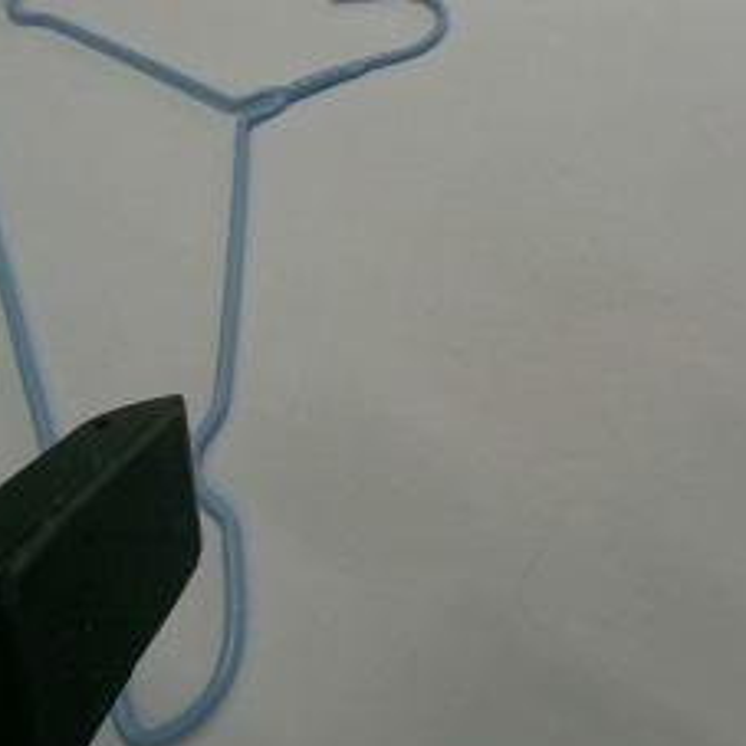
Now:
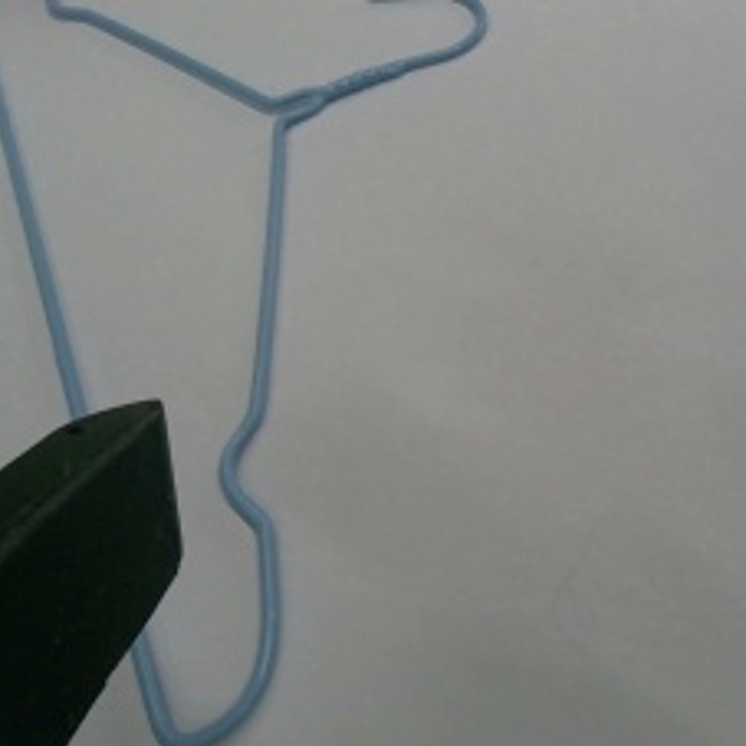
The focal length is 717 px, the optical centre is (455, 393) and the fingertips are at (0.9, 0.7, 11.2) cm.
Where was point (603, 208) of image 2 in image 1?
[565, 201]
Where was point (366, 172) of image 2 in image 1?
[329, 169]
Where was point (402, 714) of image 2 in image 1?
[369, 702]
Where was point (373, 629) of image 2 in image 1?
[339, 618]
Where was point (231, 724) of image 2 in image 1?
[196, 718]
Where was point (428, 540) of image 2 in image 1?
[394, 529]
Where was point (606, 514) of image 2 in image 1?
[572, 498]
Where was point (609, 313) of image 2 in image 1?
[574, 303]
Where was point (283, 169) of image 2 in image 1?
[247, 167]
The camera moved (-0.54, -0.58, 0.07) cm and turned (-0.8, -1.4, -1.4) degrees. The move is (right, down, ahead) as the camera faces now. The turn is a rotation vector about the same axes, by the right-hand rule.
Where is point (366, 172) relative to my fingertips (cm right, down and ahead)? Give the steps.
Same point in image 1: (329, 169)
Lens distortion: small
Corrected for the turn = (329, 169) rotated by (0.8, 1.4, 1.4) degrees = (352, 156)
Shift in y = 156 - 172 = -16 px
Pixels from centre = 156 - 393 = -237 px
Depth = (focal length * move down - pixels from centre * move ahead) / shift = (717 * (-0.58) - (-237) * 0.07) / (-16) = (-415.86 - (-16.59)) / (-16) = -399.27 / (-16) = 25.0 cm
Right of the camera = (x - centre x) * depth / focal length = (366 - 455) * 25.0 / 717 = -3.1 cm
Down from the camera = (y - centre y) * depth / focal length = (172 - 393) * 25.0 / 717 = -7.7 cm
Offset = (right, down, depth) - fingertips = (-3.1, -7.7, 25.0) - (0.9, 0.7, 11.2) = (-4.0, -8.4, 13.8) cm
Would the fingertips close on that exact spot? no
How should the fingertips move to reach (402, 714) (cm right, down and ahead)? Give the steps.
Same point in image 1: (369, 702)
Lens distortion: small
Corrected for the turn = (369, 702) rotated by (0.8, 1.4, 1.4) degrees = (380, 687)
Shift in y = 687 - 714 = -27 px
Pixels from centre = 687 - 393 = 294 px
Depth = (focal length * move down - pixels from centre * move ahead) / shift = (717 * (-0.58) - 294 * 0.07) / (-27) = (-415.86 - 20.58) / (-27) = -436.44 / (-27) = 16.2 cm
Right of the camera = (x - centre x) * depth / focal length = (402 - 455) * 16.2 / 717 = -1.2 cm
Down from the camera = (y - centre y) * depth / focal length = (714 - 393) * 16.2 / 717 = 7.3 cm
Offset = (right, down, depth) - fingertips = (-1.2, 7.3, 16.2) - (0.9, 0.7, 11.2) = (-2.1, 6.6, 5.0) cm
Would the fingertips close on that exact spot? no
